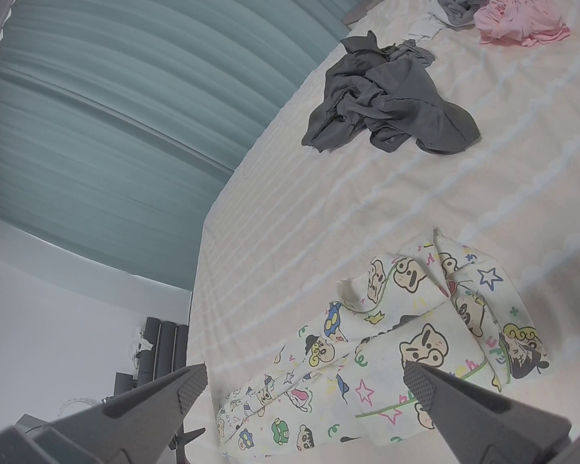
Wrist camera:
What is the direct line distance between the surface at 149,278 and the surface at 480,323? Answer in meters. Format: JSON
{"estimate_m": 2.82}
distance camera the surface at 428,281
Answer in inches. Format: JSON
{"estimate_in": 6}
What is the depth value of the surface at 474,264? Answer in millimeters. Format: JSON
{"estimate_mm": 178}
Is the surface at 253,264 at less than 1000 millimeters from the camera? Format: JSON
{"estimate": true}
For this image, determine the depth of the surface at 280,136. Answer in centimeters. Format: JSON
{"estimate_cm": 90}
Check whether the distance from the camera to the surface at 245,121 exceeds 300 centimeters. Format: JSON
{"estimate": false}
